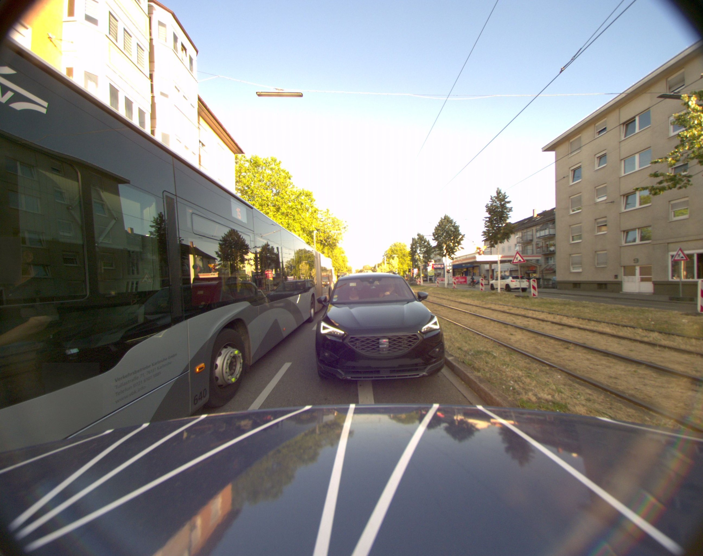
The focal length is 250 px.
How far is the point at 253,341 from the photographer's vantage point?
3.90 meters

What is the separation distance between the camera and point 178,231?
232 centimetres

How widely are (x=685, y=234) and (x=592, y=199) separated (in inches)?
280

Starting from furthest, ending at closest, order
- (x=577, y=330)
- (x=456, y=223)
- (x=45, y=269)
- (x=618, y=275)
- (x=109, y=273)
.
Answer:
(x=456, y=223), (x=618, y=275), (x=577, y=330), (x=109, y=273), (x=45, y=269)

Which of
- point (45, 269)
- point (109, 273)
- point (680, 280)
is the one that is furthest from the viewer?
point (680, 280)

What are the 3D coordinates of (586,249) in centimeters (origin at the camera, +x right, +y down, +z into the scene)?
(2047, -276, 2164)

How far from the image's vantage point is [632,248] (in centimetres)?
1812

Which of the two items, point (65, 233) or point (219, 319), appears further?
point (219, 319)

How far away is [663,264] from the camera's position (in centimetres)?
1634

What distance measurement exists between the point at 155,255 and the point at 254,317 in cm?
205

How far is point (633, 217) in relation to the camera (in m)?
18.1

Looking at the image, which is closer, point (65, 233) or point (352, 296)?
point (65, 233)

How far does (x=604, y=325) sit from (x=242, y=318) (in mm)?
10559

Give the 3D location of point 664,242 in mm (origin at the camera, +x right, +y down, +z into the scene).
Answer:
(20390, -2490, 16173)

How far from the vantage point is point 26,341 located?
3.90 ft

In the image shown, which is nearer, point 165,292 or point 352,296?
point 165,292

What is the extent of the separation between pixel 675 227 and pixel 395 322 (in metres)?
23.6

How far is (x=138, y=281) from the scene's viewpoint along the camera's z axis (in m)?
1.86

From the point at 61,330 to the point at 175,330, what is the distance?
0.88 metres

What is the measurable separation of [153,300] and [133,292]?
0.14 m

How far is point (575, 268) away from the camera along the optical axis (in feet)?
75.5

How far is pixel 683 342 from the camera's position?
18.7ft

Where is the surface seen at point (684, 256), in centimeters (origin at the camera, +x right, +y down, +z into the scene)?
(1821, -133, 1357)
